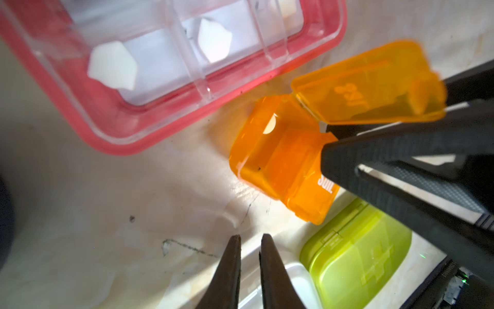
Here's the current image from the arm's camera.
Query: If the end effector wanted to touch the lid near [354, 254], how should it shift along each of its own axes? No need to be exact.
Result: 7 centimeters to the right / 2 centimeters down / 1 centimeter forward.
